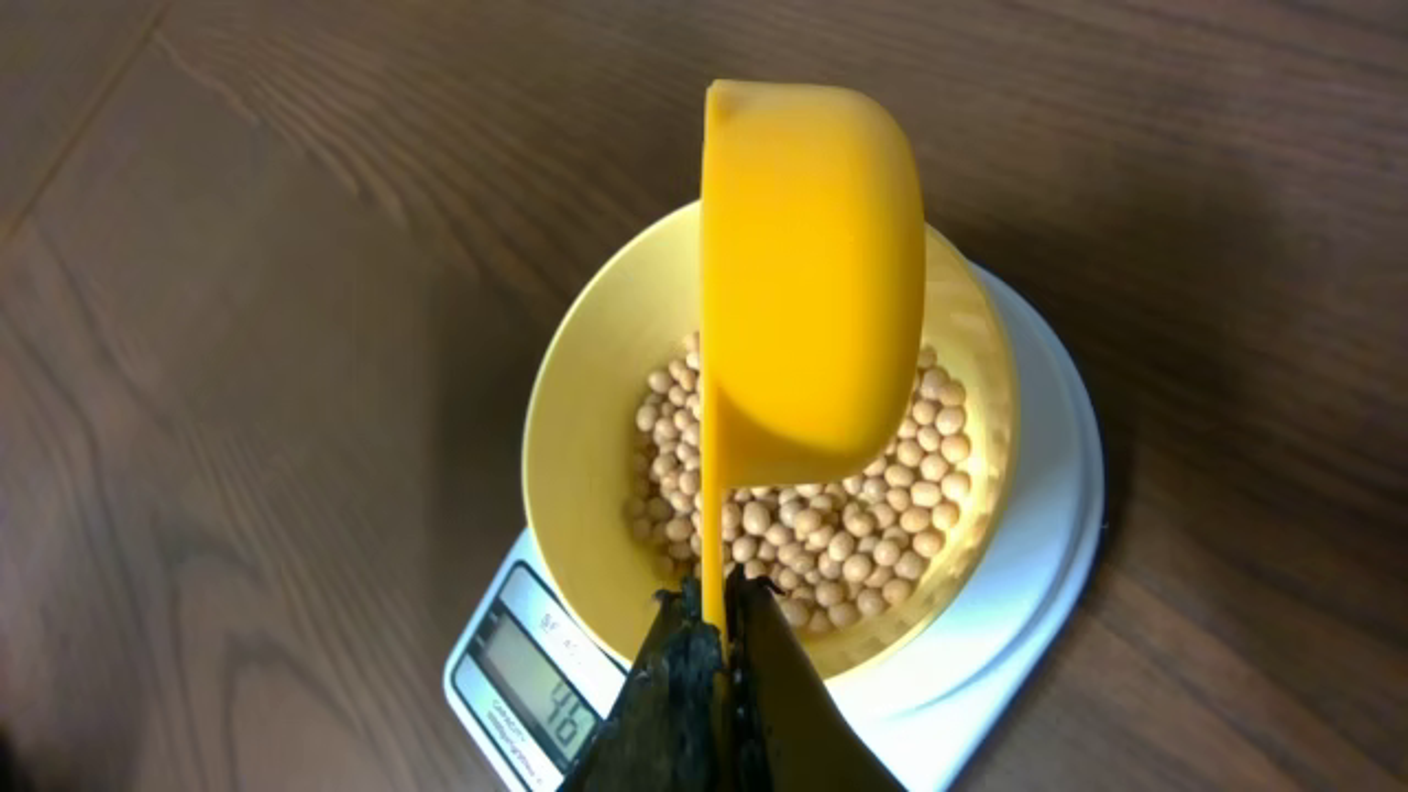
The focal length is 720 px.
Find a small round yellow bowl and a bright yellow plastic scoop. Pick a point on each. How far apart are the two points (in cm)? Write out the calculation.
Small round yellow bowl: pixel (632, 315), depth ≈ 19.9 cm
Bright yellow plastic scoop: pixel (808, 205), depth ≈ 9.5 cm
Difference across the image ≈ 3.3 cm
Depth difference = 19.9 - 9.5 = 10.4 cm
Straight-line distance = √(difference across the image² + depth difference²) = √(3.3² + 10.4²) = 10.9 cm
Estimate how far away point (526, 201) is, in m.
0.345
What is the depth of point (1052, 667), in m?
0.190
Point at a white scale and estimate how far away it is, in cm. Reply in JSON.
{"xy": [535, 680], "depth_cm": 23.9}
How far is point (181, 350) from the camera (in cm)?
45.0
